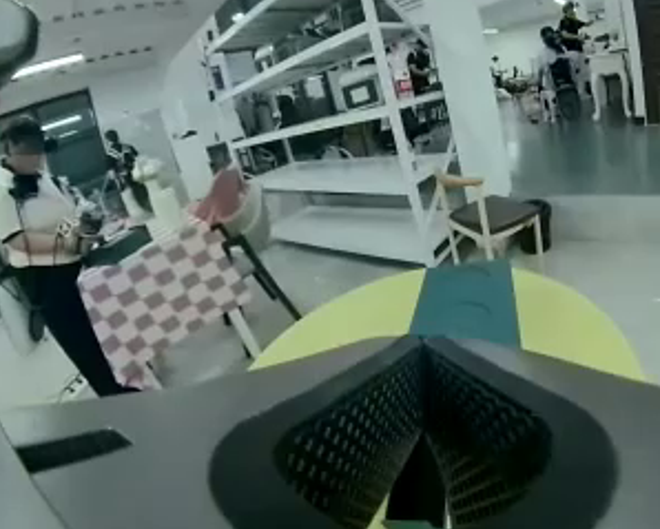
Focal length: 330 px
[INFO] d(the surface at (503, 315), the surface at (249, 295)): 1449 mm
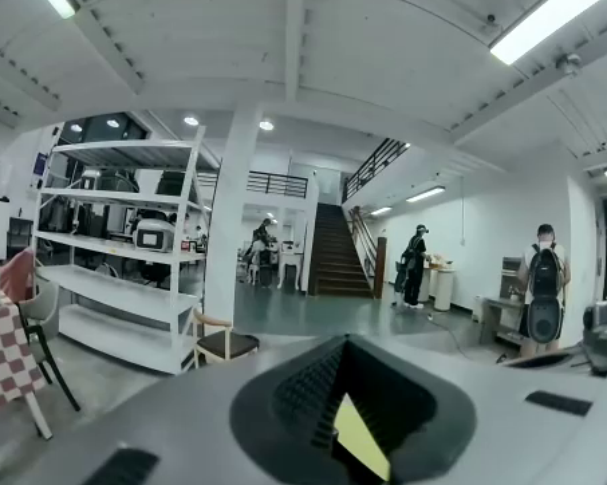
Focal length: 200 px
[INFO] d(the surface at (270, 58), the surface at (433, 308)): 4073 mm
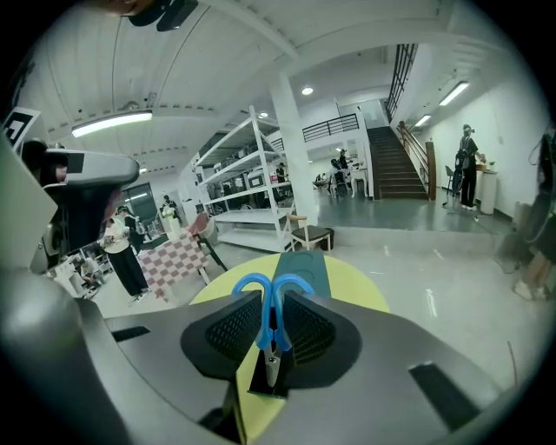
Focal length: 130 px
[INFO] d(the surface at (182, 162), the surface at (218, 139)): 2443 mm
